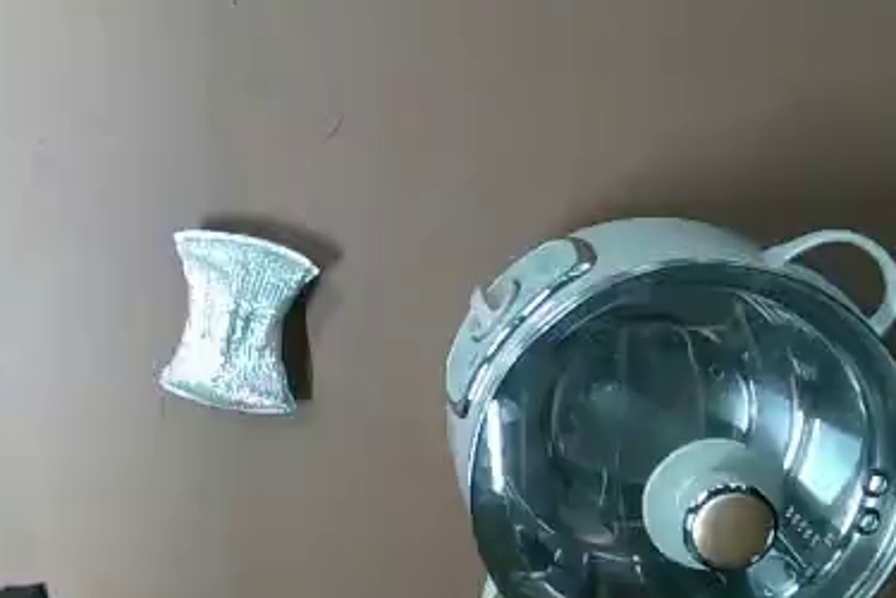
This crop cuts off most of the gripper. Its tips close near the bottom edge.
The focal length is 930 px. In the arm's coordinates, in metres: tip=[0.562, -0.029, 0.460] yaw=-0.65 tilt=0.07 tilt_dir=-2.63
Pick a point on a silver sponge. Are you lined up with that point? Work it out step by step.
Silver sponge: pixel (235, 316)
Where the gripper would land: (393, 229)
Error right in the picture ~ -0.101 m
Error up in the picture ~ -0.053 m
Picture right, in the arm's axes = (cos(yaw), sin(yaw)) = (cos(-0.65), sin(-0.65)) = (0.796, -0.605)
Picture up, in the arm's axes = (-sin(yaw), cos(yaw)) = (0.605, 0.796)
Move = error right * picture right + error up * picture up = -0.101 * (0.796, -0.605) + (-0.053) * (0.605, 0.796) = (-0.112, 0.019) m
New position = tip + move = (0.562, -0.029) + (-0.112, 0.019) = (0.450, -0.010) m
Distance to move = sqrt((-0.112)**2 + 0.019**2) = 0.114 m
Lined up (within 0.02 m)? 0.114 >= 0.02, so no
